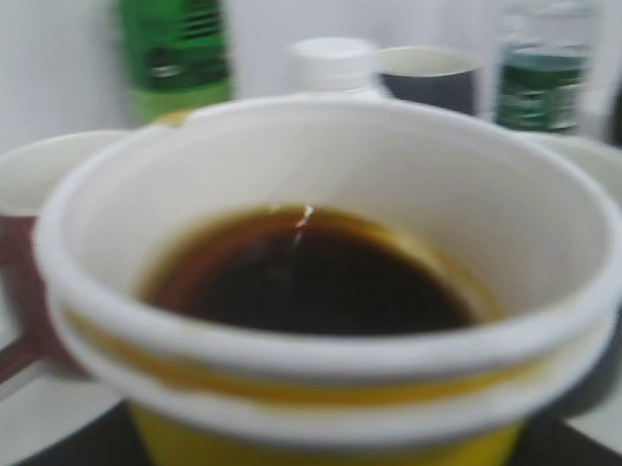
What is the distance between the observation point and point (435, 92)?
0.995 ft

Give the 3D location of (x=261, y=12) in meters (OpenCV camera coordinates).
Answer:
(-0.037, -0.165, 0.369)

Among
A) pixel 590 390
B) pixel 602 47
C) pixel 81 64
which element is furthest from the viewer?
pixel 602 47

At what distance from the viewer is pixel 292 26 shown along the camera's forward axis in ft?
1.268

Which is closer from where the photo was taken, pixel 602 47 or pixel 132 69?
pixel 132 69

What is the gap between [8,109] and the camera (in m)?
0.318

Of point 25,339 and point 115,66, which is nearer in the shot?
point 25,339

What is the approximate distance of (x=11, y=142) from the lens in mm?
329

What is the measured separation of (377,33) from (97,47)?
0.231m

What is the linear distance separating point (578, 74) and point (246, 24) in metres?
0.236

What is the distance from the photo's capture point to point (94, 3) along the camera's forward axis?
308 mm

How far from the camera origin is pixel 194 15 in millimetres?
232

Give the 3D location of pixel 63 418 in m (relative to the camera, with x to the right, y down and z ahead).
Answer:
(-0.097, 0.073, 0.201)

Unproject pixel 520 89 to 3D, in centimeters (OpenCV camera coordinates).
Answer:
(14.5, -10.0, 34.6)

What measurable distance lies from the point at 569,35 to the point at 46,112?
0.350 meters

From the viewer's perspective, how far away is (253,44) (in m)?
0.377

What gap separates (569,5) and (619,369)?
0.243m

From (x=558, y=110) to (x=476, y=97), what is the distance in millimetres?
69

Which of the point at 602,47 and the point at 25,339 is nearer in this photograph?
the point at 25,339

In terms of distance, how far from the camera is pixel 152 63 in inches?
9.49

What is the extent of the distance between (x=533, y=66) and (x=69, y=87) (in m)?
0.309

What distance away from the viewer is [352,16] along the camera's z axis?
411 millimetres

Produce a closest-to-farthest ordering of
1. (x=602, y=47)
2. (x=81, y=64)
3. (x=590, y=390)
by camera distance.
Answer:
1. (x=590, y=390)
2. (x=81, y=64)
3. (x=602, y=47)
